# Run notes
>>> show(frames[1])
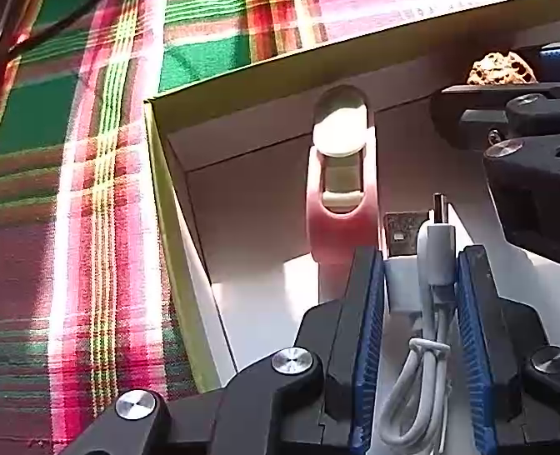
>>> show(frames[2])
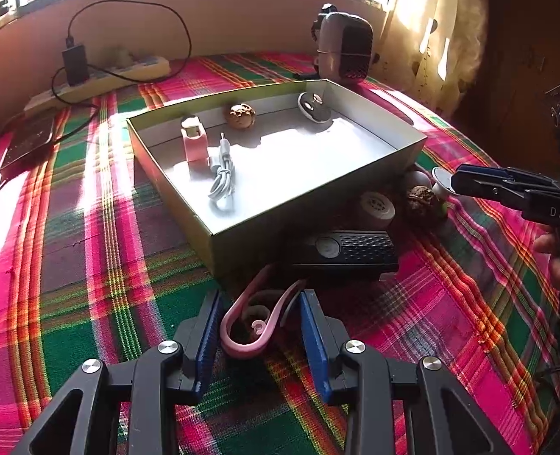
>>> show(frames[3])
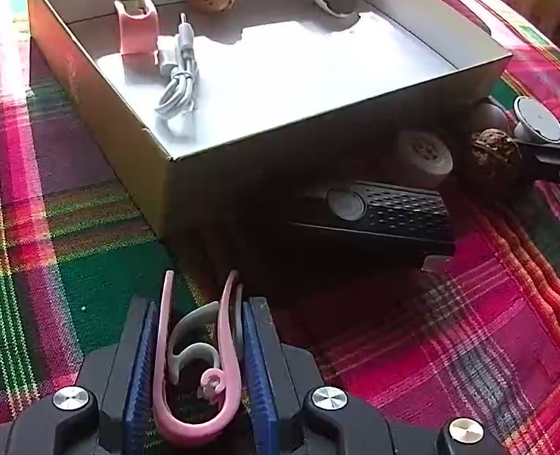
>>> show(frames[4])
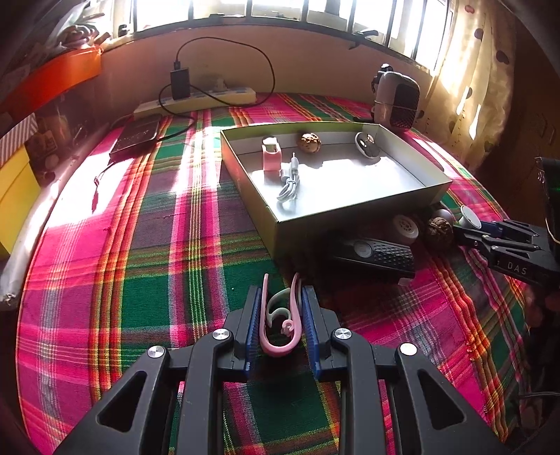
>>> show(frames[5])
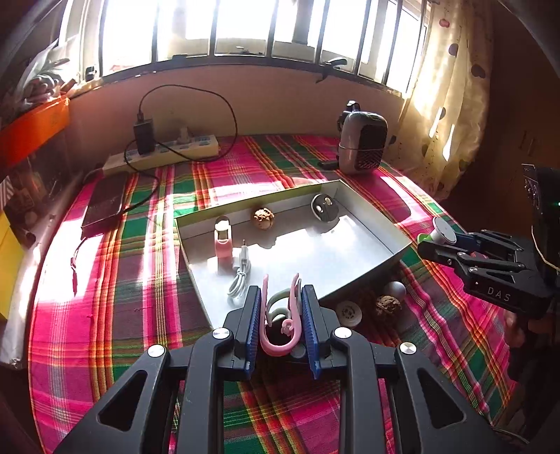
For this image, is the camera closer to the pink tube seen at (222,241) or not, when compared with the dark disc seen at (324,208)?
yes
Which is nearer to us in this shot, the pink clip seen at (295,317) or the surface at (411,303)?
pink clip seen at (295,317)
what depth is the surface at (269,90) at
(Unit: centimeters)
45.6
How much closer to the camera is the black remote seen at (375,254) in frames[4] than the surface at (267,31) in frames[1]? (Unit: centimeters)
6.2
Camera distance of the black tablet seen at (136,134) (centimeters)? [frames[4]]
25.7
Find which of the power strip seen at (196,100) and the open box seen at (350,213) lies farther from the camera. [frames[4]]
power strip
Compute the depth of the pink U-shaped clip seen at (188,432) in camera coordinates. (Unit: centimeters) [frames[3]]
10.1
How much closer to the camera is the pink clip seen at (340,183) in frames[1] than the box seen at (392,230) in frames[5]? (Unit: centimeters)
12.5
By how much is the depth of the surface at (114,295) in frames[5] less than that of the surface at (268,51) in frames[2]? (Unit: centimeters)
35.6
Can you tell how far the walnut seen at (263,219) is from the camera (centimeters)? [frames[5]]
24.8
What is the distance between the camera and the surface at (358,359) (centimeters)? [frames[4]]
6.2
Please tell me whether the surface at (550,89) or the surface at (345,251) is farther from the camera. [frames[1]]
surface at (345,251)
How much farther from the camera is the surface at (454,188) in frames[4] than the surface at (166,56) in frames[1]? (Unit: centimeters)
7.4
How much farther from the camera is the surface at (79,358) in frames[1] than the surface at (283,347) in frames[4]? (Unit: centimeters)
4.4
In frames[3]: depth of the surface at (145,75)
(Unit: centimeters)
19.0
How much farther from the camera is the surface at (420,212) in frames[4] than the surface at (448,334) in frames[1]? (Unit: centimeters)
8.4
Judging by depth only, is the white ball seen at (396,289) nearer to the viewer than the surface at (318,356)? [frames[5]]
no
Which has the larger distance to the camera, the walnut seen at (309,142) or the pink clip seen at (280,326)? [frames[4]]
walnut
